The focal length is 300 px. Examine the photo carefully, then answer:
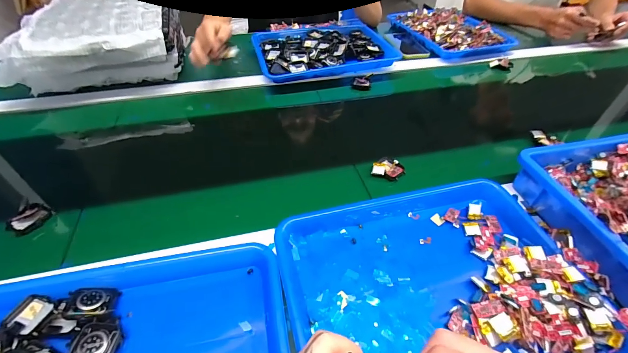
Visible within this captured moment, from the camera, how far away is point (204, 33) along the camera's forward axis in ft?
1.94

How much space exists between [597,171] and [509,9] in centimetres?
70.1

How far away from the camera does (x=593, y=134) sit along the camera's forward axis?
3.852 feet

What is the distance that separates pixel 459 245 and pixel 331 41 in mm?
566

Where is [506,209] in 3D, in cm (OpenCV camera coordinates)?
(26.7, 4.6, 42.0)

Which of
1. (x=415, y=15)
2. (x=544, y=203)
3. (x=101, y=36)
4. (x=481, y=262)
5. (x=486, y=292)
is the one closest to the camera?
(x=486, y=292)

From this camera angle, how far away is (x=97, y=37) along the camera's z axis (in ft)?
1.88

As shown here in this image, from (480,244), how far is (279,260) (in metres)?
0.25

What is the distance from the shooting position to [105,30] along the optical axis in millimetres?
587

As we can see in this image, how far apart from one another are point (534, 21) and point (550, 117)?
1.813 ft

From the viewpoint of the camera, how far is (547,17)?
0.84 metres

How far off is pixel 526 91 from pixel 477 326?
1.31 m

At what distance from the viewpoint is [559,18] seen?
814 millimetres

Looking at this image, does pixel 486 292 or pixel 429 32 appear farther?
pixel 429 32

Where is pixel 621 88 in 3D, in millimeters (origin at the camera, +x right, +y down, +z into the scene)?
(1059, -303, 1041)

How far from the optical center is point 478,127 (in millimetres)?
1335

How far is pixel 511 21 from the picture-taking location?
92.9cm

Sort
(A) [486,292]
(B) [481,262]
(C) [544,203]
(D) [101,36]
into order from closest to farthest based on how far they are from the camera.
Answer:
(A) [486,292]
(B) [481,262]
(C) [544,203]
(D) [101,36]

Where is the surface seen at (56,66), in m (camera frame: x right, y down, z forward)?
(-0.478, -0.205, 0.562)

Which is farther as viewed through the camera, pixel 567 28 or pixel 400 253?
pixel 567 28

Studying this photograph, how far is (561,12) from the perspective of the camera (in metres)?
0.81

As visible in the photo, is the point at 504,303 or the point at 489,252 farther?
the point at 489,252

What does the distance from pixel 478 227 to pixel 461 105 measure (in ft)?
3.73
